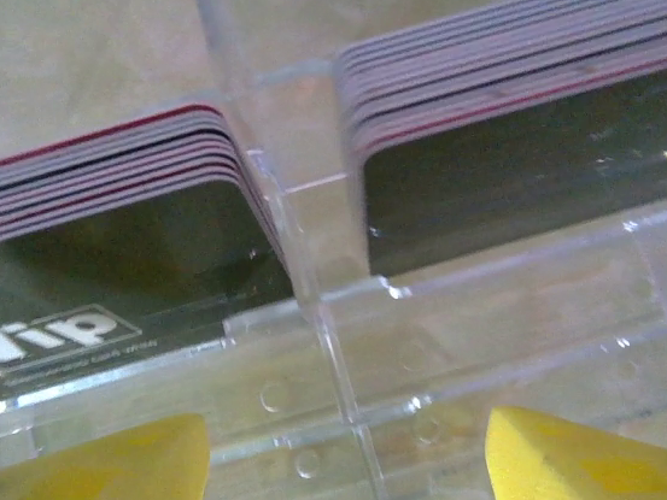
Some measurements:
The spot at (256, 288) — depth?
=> roughly 3.0 in
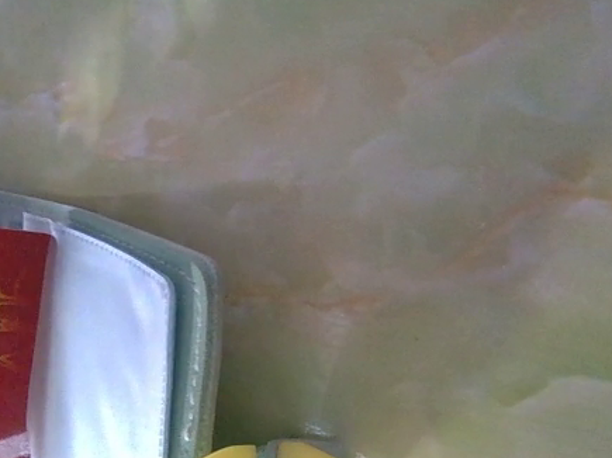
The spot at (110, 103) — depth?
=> roughly 4.9 in
